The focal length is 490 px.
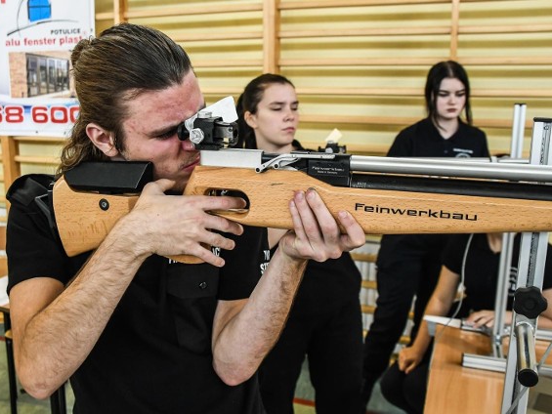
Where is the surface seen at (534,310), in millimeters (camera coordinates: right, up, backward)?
(398, -160, -756)

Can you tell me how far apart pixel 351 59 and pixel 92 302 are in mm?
2371

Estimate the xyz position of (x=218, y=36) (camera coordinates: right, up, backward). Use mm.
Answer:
(-354, 1047, -3003)

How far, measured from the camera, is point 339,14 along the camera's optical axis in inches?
112

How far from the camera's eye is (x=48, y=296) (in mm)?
813

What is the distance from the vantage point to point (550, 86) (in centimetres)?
258

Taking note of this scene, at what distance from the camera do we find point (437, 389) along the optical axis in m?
1.23

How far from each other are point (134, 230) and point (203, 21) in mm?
2694

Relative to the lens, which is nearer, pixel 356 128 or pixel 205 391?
pixel 205 391

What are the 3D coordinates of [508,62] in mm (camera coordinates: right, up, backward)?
(1191, 738, -2519)

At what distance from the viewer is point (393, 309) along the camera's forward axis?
246 centimetres

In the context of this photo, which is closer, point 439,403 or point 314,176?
point 314,176

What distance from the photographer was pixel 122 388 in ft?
2.81

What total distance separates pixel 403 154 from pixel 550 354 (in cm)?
124

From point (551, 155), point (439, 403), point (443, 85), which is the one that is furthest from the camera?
point (443, 85)

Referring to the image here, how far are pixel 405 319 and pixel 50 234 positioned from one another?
6.57 feet

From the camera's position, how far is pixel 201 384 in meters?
0.89

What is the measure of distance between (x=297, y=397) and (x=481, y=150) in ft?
5.07

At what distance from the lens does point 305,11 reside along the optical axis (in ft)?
9.62

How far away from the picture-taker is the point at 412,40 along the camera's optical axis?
275 centimetres

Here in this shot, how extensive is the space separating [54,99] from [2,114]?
0.45 meters

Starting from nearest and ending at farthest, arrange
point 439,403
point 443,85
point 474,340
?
1. point 439,403
2. point 474,340
3. point 443,85

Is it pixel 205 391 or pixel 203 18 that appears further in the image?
pixel 203 18
